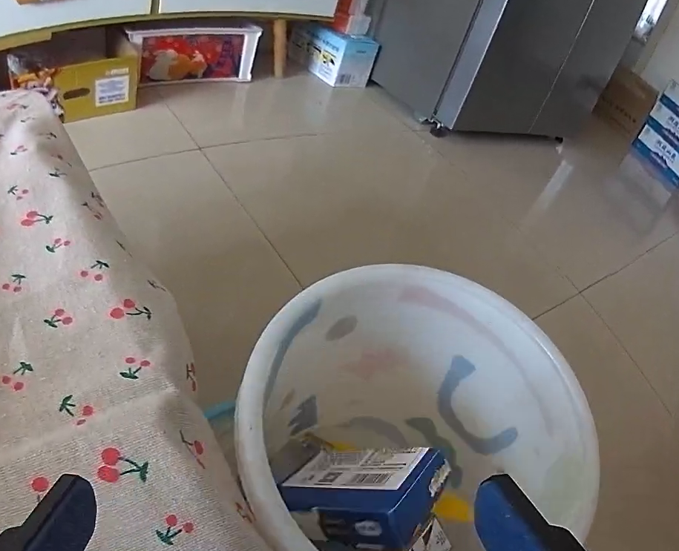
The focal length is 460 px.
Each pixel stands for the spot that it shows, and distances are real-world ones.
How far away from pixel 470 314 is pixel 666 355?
98.5 centimetres

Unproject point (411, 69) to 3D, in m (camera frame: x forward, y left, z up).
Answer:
(1.201, -0.215, 0.594)

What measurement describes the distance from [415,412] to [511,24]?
1.069m

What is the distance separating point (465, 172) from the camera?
1.128 metres

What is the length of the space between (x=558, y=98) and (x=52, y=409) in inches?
64.20

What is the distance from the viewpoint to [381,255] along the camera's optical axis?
0.782m

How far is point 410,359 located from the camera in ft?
0.998

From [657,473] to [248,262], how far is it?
2.726ft

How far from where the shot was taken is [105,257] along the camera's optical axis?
199 millimetres

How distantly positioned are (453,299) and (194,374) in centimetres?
15.6

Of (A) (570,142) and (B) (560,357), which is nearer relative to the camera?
(B) (560,357)

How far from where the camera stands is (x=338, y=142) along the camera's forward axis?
3.379 feet

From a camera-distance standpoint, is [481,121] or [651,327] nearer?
[651,327]

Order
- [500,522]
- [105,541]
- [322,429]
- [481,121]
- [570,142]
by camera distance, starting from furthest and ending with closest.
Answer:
[570,142]
[481,121]
[322,429]
[105,541]
[500,522]

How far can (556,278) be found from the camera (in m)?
0.929

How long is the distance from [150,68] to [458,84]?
77.7 centimetres

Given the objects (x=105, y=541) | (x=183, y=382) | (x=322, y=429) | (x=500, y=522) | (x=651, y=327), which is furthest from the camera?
(x=651, y=327)

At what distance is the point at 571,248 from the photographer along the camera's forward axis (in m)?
1.056

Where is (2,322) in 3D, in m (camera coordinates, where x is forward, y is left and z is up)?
(0.153, 0.141, -0.015)

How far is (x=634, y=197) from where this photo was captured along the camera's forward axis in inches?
64.05

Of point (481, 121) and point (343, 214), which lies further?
point (481, 121)

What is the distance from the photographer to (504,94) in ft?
3.899

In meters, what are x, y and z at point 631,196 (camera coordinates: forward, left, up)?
(1.613, -1.223, 0.375)
